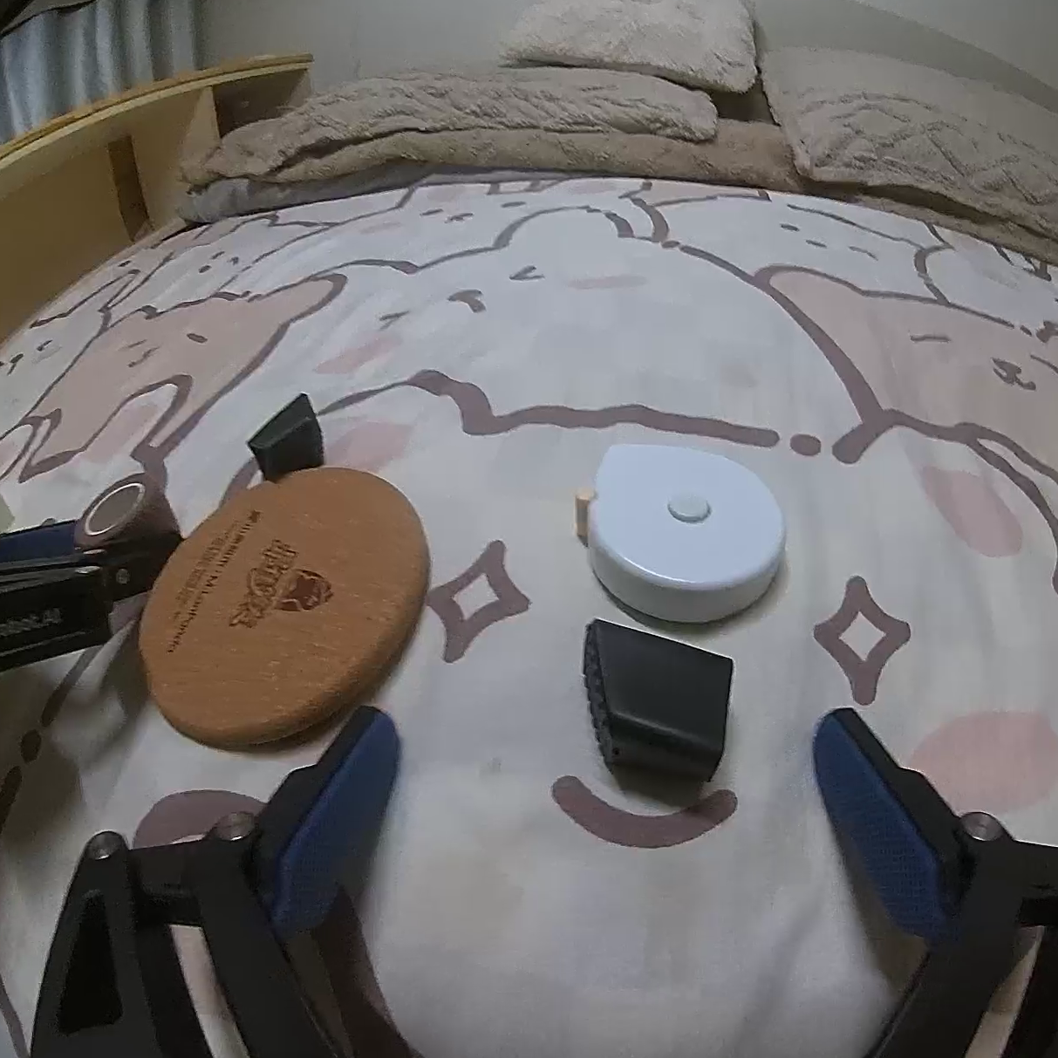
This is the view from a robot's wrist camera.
- breadth of the white round tape measure: 4.9 cm
- viewer distance to the brown tape roll seen at x=149, y=509: 13.5 cm
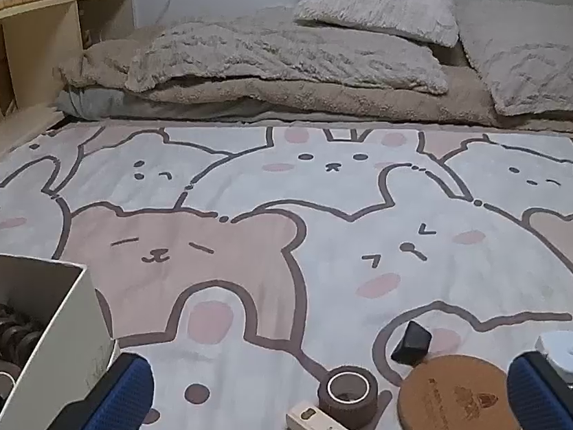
- breadth of the brown tape roll seen at x=348, y=392: 4.4 cm
- viewer distance to the brown tape roll seen at x=348, y=392: 28.2 cm
